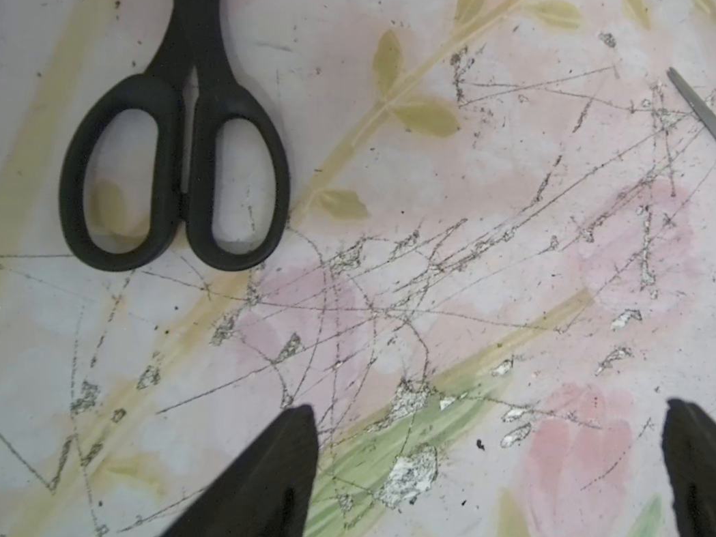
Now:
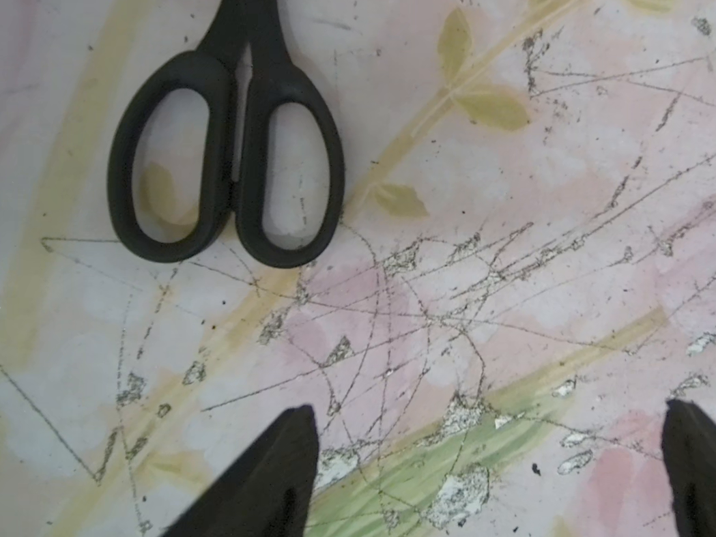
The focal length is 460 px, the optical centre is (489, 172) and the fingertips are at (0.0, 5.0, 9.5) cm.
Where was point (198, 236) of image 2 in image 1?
[150, 245]
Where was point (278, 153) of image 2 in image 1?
[226, 165]
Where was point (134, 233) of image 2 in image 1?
[87, 246]
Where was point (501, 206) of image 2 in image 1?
[437, 205]
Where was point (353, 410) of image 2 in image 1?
[305, 402]
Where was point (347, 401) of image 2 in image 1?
[299, 394]
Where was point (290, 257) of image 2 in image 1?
[240, 261]
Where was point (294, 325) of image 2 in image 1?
[246, 325]
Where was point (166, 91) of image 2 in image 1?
[116, 112]
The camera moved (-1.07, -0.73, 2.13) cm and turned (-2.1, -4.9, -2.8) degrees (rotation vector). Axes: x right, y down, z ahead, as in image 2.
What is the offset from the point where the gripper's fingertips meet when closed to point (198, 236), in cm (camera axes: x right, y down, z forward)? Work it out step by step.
Same point in image 1: (150, 245)
Lens distortion: small
With the camera's turn undone = (150, 245) rotated by (2.1, 4.9, 2.8) degrees = (206, 210)
Parallax in y = 210 - 236 = -26 px
Pixels from centre = 210 - 172 = 38 px
Depth = (focal length × move down - pixels from centre × move ahead) / parallax = (460 × (-0.73) - 38 × 2.13) / (-26) = (-335.8 - 80.94) / (-26) = -416.74 / (-26) = 16.0 cm
Right of the camera = (x - centre x) × depth / focal length = (198 - 489) × 16.0 / 460 = -10.1 cm
Down from the camera = (y - centre y) × depth / focal length = (236 - 172) × 16.0 / 460 = 2.2 cm
Offset = (right, down, depth) - fingertips = (-10.1, 2.2, 16.0) - (0.0, 5.0, 9.5) = (-10.1, -2.8, 6.5) cm
Between the fingers? no
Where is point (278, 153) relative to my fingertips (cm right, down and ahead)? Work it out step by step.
Same point in image 1: (226, 165)
Lens distortion: small
With the camera's turn undone = (226, 165) rotated by (2.1, 4.9, 2.8) degrees = (277, 137)
Parallax in y = 137 - 153 = -16 px
Pixels from centre = 137 - 172 = -35 px
Depth = (focal length × move down - pixels from centre × move ahead) / parallax = (460 × (-0.73) - (-35) × 2.13) / (-16) = (-335.8 - (-74.55)) / (-16) = -261.25 / (-16) = 16.3 cm
Right of the camera = (x - centre x) × depth / focal length = (278 - 489) × 16.3 / 460 = -7.5 cm
Down from the camera = (y - centre y) × depth / focal length = (153 - 172) × 16.3 / 460 = -0.7 cm
Offset = (right, down, depth) - fingertips = (-7.5, -0.7, 16.3) - (0.0, 5.0, 9.5) = (-7.5, -5.7, 6.8) cm
Between the fingers? no
